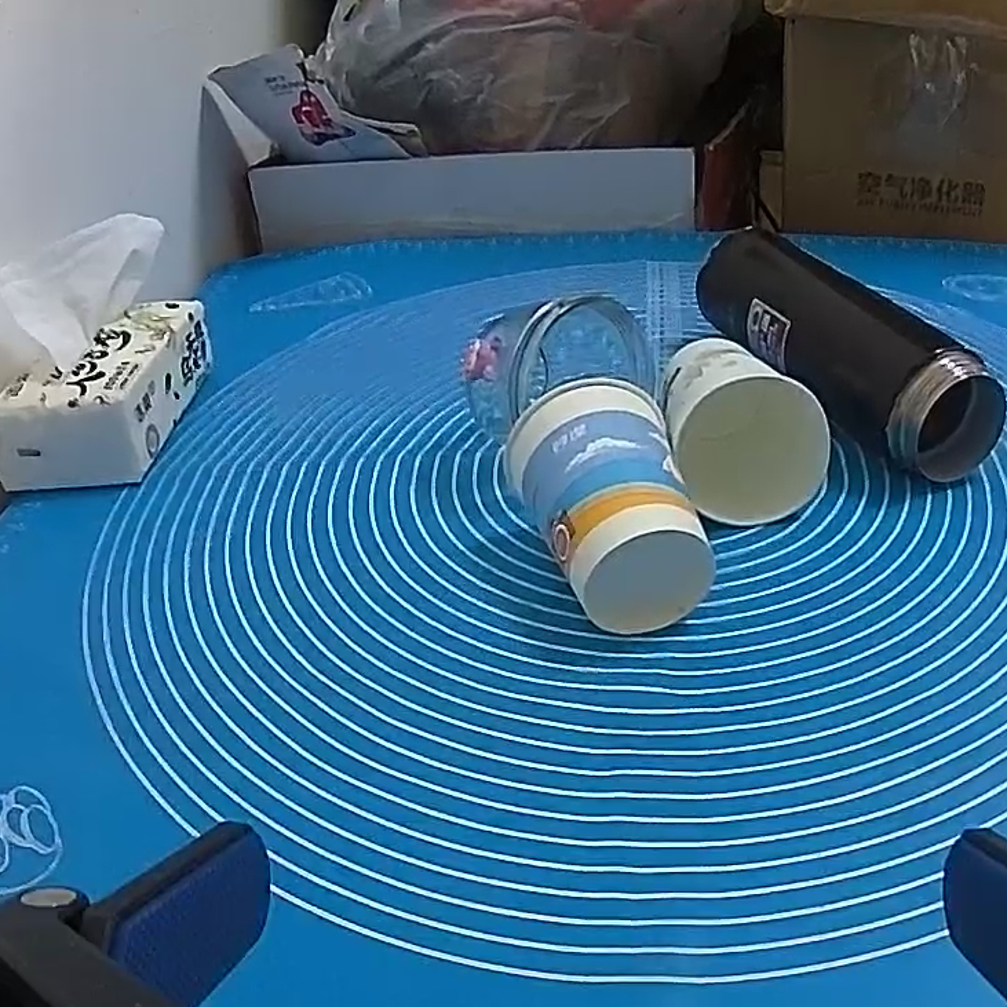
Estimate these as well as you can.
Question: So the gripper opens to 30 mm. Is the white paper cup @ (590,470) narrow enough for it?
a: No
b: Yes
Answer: a: No

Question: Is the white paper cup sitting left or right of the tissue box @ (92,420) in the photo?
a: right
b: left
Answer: a: right

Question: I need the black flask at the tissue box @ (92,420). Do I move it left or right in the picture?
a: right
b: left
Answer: b: left

